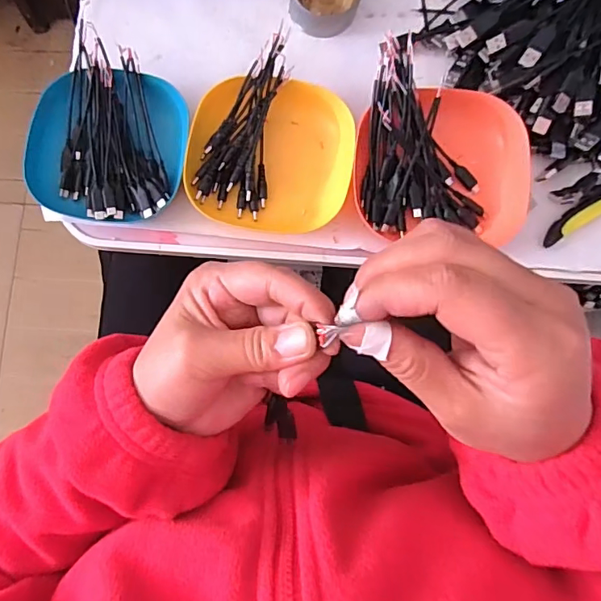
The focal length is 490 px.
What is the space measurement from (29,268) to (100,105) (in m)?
0.648

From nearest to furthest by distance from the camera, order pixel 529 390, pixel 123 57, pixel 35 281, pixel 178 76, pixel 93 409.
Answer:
pixel 529 390
pixel 93 409
pixel 123 57
pixel 178 76
pixel 35 281

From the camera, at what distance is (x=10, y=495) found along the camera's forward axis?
0.838 feet

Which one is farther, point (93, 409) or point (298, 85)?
point (298, 85)

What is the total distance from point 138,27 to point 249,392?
391 mm

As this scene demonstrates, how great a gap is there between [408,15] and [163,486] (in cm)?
47.1

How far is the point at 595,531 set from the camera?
230mm

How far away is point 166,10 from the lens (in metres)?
0.467

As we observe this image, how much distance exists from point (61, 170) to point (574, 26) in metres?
0.448

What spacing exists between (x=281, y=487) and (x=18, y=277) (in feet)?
2.804

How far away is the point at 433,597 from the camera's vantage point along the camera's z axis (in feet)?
0.731

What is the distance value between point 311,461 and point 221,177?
0.255 metres

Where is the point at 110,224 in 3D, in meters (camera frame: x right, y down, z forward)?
(-0.173, -0.068, 0.412)

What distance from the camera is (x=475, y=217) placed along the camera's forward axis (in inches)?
17.66

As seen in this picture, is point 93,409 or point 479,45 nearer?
point 93,409

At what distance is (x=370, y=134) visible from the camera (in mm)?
434

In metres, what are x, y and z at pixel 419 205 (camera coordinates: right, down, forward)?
(0.093, -0.082, 0.443)

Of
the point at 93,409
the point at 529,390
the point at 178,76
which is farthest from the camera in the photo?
the point at 178,76

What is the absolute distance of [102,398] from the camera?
238mm

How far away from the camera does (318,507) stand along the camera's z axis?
0.258 m

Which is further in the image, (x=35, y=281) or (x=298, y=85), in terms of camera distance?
(x=35, y=281)

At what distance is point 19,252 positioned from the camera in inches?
35.84

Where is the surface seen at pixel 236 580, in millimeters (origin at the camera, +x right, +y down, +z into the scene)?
(-31, 124, 218)
